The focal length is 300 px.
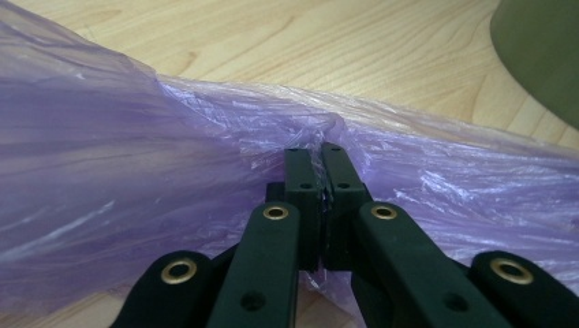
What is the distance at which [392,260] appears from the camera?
56 millimetres

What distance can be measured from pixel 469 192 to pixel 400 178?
0.024 meters

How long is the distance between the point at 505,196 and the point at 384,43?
0.106 m

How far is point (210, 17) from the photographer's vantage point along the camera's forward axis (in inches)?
6.86

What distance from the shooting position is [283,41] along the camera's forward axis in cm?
16.5

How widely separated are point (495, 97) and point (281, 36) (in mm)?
117

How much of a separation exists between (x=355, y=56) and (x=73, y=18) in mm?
162

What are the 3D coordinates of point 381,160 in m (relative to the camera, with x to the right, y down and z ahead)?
(0.035, -0.001, 0.109)

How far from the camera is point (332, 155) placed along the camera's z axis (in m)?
0.095

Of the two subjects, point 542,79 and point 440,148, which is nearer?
point 440,148

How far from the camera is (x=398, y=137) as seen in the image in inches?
4.68

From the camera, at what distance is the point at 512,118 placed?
5.60 inches

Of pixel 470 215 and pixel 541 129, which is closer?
pixel 470 215

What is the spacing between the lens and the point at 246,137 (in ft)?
0.361

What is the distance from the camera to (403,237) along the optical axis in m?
0.063

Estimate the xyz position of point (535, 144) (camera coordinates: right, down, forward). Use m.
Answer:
(0.109, -0.008, 0.129)

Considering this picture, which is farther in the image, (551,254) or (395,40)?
(395,40)

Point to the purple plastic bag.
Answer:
(135, 198)
